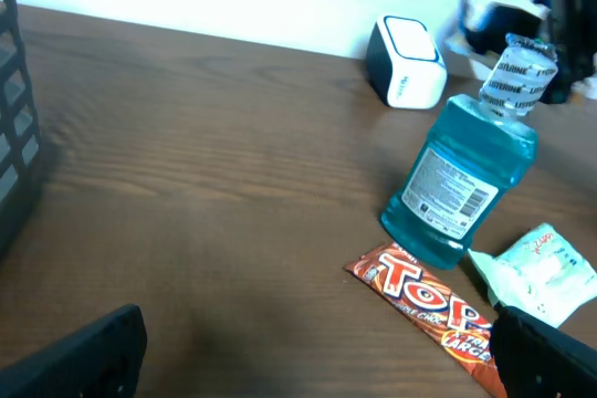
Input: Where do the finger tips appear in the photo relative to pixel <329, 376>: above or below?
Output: above
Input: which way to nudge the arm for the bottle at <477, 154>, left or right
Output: right
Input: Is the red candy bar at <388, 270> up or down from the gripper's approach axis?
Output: down
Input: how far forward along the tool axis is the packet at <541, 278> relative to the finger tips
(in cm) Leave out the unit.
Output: 16.1
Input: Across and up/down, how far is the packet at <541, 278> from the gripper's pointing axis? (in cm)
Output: right by 18.3 and down by 11.2
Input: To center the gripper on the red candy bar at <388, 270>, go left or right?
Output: right
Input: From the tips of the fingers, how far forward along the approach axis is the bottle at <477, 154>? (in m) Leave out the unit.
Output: 0.160
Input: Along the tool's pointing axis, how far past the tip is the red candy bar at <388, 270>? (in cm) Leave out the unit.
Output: 15.1
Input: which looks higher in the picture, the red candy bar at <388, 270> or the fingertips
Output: the red candy bar at <388, 270>
